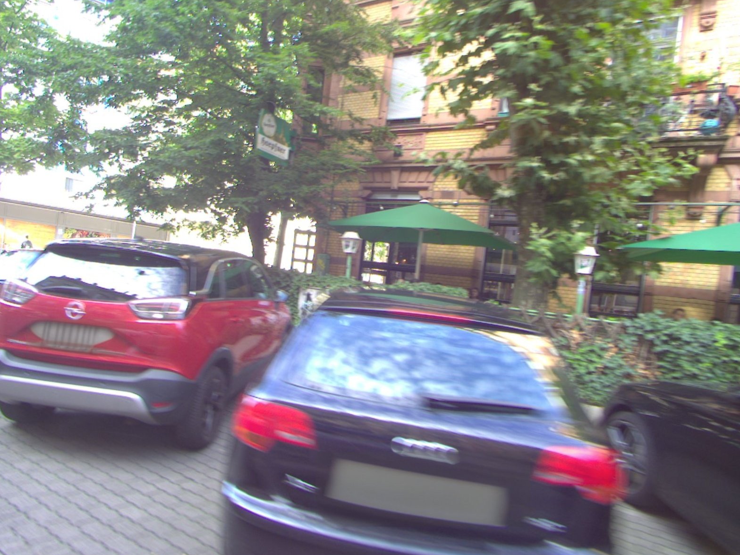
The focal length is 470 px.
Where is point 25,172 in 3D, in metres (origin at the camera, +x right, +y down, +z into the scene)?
(-9.18, -2.69, 11.95)

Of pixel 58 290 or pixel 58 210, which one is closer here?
pixel 58 290

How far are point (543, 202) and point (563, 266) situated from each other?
108 cm

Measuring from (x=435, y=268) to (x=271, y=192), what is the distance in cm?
529

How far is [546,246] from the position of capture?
672 centimetres

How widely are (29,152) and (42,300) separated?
8.47 metres

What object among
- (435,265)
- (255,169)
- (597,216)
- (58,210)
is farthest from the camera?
(58,210)

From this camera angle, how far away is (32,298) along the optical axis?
3.27 meters

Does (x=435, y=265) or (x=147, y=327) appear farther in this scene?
(x=435, y=265)

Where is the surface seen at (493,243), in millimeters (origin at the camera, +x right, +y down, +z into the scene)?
(2813, -757, 10929)

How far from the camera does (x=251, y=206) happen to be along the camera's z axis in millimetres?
8088

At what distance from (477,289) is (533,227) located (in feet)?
9.99

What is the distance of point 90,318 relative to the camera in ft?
10.1

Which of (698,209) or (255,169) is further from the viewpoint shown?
(698,209)

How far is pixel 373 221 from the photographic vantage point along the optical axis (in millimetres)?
9579

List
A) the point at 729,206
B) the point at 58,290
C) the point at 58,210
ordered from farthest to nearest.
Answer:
the point at 58,210, the point at 729,206, the point at 58,290

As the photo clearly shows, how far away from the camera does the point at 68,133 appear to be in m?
10.0

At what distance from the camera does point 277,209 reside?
9.79m

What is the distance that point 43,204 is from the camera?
87.4ft

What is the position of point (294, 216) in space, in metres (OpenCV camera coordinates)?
(-1.36, -1.05, 8.31)

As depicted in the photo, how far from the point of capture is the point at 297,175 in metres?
8.85

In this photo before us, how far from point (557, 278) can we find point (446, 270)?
4225 millimetres

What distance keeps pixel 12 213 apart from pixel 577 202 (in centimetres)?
3200
